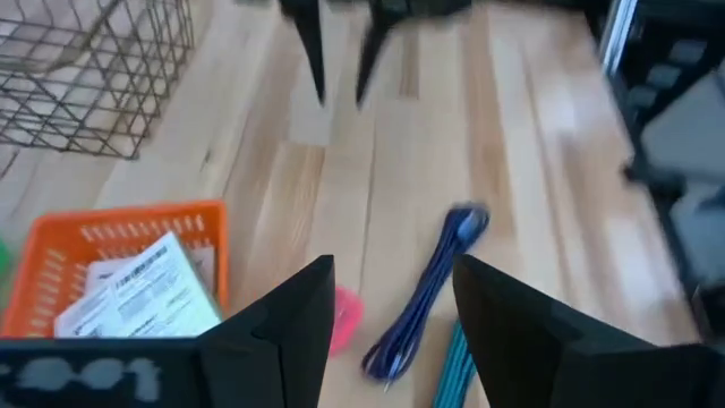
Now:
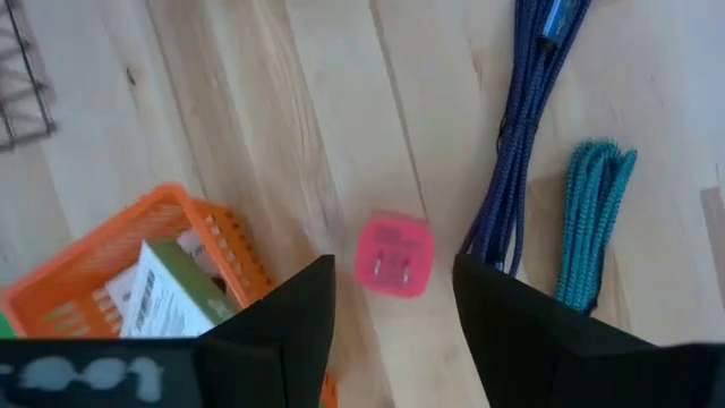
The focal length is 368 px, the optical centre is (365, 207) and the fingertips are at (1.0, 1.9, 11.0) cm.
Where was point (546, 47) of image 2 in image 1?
[456, 240]
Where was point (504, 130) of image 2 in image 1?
[423, 277]
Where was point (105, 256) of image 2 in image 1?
[120, 232]
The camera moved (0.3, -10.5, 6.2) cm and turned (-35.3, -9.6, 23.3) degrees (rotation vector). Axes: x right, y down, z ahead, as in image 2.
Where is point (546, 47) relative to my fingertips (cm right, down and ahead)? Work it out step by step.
Match in image 1: (456, 240)
Lens distortion: small
With the camera's turn undone = (456, 240) rotated by (35.3, 9.6, -23.3) degrees = (503, -76)
Parallax in y = -76 - 47 = -123 px
Pixels from centre = -76 - 207 = -283 px
Depth = (focal length * move down - pixels from centre * move ahead) / parallax = (368 * (-10.5) - (-283) * 6.2) / (-123) = (-3864 - (-1754.6)) / (-123) = -2109.4 / (-123) = 17.1 cm
Right of the camera: about 8.6 cm
Down from the camera: about -7.6 cm
Offset = (right, down, depth) - fingertips = (8.6, -7.6, 17.1) - (1.0, 1.9, 11.0) = (7.6, -9.5, 6.1) cm
Is that point where the fingertips would close? no
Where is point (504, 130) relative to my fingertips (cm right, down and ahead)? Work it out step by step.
Match in image 1: (423, 277)
Lens distortion: small
With the camera's turn undone = (423, 277) rotated by (35.3, 9.6, -23.3) degrees = (474, -7)
Parallax in y = -7 - 130 = -137 px
Pixels from centre = -7 - 207 = -214 px
Depth = (focal length * move down - pixels from centre * move ahead) / parallax = (368 * (-10.5) - (-214) * 6.2) / (-137) = (-3864 - (-1326.8)) / (-137) = -2537.2 / (-137) = 18.5 cm
Right of the camera = (x - centre x) * depth / focal length = (504 - 365) * 18.5 / 368 = 7.0 cm
Down from the camera = (y - centre y) * depth / focal length = (130 - 207) * 18.5 / 368 = -3.9 cm
Offset = (right, down, depth) - fingertips = (7.0, -3.9, 18.5) - (1.0, 1.9, 11.0) = (6.0, -5.8, 7.5) cm
Is that point where the fingertips would close? no
